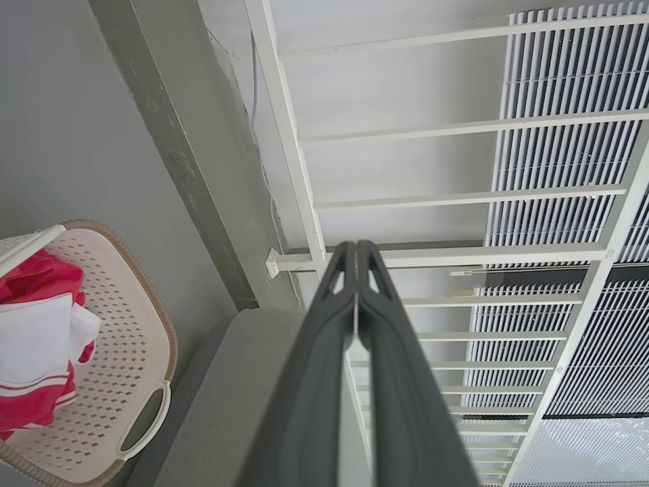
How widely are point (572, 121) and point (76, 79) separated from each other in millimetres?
939

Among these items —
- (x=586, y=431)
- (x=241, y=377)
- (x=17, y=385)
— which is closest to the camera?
(x=17, y=385)

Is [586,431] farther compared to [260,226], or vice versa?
[586,431]

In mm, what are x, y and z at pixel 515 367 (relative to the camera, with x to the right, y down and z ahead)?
(699, 456, 1182)

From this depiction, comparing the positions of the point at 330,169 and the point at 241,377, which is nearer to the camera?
the point at 241,377

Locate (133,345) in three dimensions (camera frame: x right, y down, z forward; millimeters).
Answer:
(-295, 157, 527)

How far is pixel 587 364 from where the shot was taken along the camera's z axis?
1.210 metres

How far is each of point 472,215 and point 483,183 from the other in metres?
0.108

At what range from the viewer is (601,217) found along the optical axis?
0.835 meters

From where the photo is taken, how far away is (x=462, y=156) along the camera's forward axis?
3.215ft

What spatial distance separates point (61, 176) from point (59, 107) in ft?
0.347

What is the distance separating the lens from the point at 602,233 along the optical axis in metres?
0.847

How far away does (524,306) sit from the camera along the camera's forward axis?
1.061m

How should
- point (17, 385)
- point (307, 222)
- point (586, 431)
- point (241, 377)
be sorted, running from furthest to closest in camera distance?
point (586, 431) → point (307, 222) → point (241, 377) → point (17, 385)

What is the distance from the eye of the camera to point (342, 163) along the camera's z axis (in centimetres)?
105.3

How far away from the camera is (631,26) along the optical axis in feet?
1.900

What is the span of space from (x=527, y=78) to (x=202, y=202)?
2.532 ft

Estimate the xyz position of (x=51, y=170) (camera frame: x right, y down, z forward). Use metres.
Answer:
(-0.399, -0.107, 0.488)

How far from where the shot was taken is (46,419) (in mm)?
414

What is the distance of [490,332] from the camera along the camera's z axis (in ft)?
3.660

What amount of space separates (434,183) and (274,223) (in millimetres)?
542

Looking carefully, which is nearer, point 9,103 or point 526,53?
point 9,103

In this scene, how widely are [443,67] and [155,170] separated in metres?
0.756
